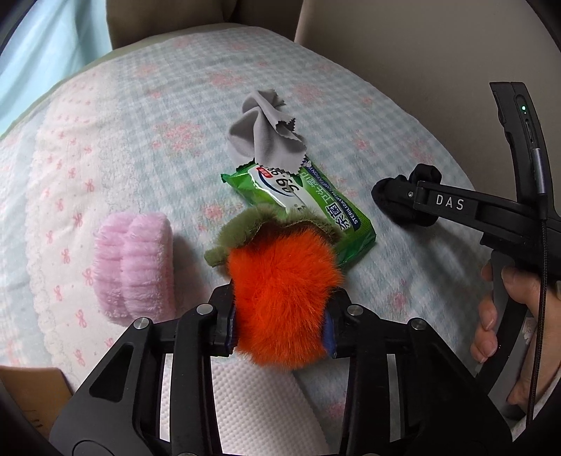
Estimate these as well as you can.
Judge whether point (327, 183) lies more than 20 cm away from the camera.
No

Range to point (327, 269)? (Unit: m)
Depth: 0.094 m.

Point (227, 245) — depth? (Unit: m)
0.105 m, roughly.

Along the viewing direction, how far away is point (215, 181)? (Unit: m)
That's 0.175 m.

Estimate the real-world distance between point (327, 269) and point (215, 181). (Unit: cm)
About 12.3 cm apart.

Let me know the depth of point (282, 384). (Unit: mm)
Close to 109 mm.

